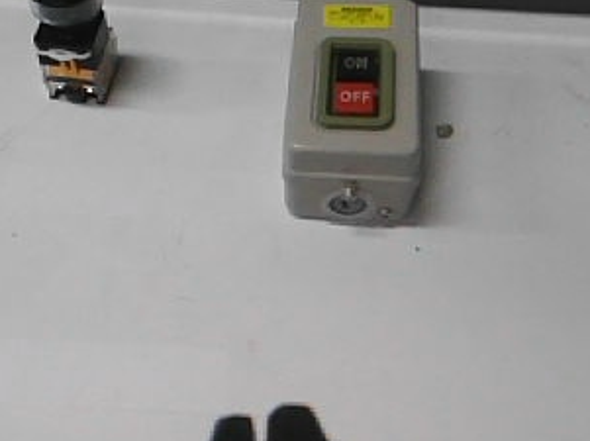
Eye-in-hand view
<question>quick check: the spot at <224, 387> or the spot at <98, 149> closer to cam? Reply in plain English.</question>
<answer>the spot at <224, 387></answer>
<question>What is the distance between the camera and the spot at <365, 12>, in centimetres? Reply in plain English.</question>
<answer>I'd estimate 45.0 centimetres.</answer>
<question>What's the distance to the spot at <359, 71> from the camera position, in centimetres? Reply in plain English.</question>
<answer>42.4 centimetres, roughly.</answer>
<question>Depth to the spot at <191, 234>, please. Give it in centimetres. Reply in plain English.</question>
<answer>The depth is 43.4 centimetres.</answer>
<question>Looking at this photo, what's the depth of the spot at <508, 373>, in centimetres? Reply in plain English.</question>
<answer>Depth: 39.5 centimetres.</answer>
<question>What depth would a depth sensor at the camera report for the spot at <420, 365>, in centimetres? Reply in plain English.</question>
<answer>Depth: 39.7 centimetres.</answer>
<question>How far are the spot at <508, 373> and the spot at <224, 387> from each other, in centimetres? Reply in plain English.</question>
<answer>Somewhere around 11.5 centimetres.</answer>
